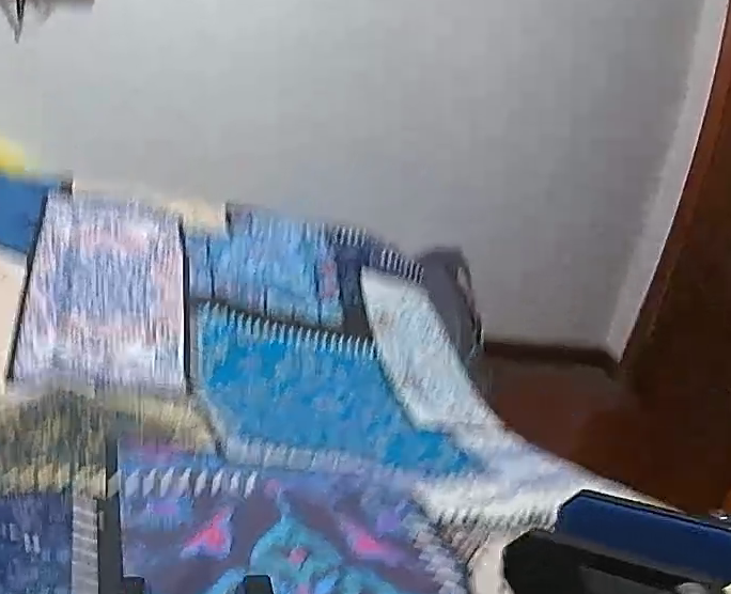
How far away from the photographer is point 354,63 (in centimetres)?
154.5

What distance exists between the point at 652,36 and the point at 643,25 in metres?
0.055

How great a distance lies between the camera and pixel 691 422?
1966mm

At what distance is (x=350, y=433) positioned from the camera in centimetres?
59.9

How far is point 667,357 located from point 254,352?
187.3cm

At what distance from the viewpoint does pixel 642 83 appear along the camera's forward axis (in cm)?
196.1

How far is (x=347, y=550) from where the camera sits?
34.4 cm

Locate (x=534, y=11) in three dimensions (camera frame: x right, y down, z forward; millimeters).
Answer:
(508, -806, 1687)

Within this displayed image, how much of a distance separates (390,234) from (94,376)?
131.9 cm

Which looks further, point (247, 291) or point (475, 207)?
point (475, 207)

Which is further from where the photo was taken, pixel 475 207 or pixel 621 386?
pixel 621 386

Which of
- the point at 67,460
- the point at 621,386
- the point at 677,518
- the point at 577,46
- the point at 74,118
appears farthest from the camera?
the point at 621,386

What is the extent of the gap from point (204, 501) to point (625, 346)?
2240 millimetres

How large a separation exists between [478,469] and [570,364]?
1.855 metres

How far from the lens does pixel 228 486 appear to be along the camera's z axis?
0.363 metres

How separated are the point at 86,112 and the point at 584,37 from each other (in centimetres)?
139.7

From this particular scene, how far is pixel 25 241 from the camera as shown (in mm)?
650

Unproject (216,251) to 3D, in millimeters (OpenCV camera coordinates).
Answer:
(-175, -56, 772)

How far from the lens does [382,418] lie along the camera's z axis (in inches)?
25.60

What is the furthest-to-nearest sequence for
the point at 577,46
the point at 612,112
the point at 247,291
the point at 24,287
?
the point at 612,112, the point at 577,46, the point at 247,291, the point at 24,287

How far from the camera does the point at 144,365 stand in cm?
58.9

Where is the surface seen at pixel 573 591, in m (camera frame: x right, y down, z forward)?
(0.051, 0.064, 0.136)

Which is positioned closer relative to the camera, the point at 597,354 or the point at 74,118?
the point at 74,118
